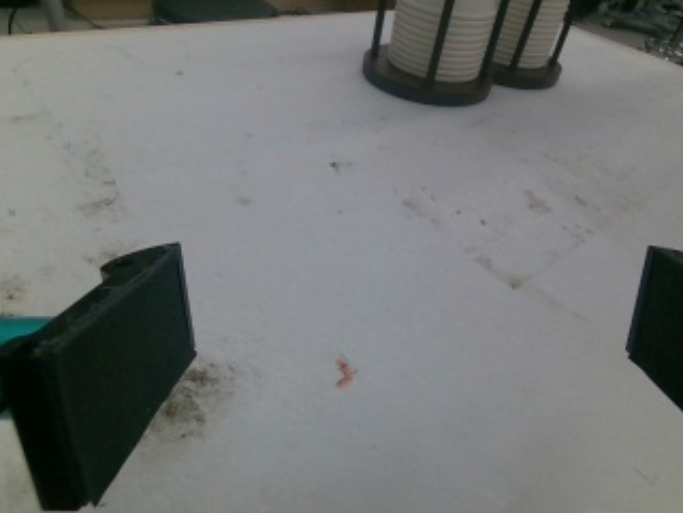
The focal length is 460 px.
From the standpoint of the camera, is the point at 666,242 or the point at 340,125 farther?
the point at 340,125

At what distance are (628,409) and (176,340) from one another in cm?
15.9

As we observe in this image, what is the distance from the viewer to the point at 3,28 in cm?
158.7

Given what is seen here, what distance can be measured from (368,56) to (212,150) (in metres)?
0.181

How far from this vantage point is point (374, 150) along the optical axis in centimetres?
28.3

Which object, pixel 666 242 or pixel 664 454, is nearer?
pixel 664 454

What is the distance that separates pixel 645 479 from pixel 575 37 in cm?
57.5

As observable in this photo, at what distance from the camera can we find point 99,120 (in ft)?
0.895

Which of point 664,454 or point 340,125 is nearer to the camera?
point 664,454

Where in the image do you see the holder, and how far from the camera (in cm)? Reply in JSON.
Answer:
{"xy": [427, 82], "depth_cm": 33.9}

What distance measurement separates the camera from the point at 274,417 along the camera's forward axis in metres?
0.146

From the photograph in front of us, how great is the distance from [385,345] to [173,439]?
7.6 centimetres

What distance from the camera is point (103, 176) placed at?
23.2cm

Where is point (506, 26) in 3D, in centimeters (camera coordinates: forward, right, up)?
(38.2, 14.0, 19.4)

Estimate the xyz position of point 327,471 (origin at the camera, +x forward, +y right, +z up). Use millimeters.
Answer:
(135, -4, -63)

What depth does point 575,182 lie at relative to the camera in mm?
282

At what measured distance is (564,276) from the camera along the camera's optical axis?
0.212 metres

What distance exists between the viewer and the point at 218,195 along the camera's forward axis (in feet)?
0.756
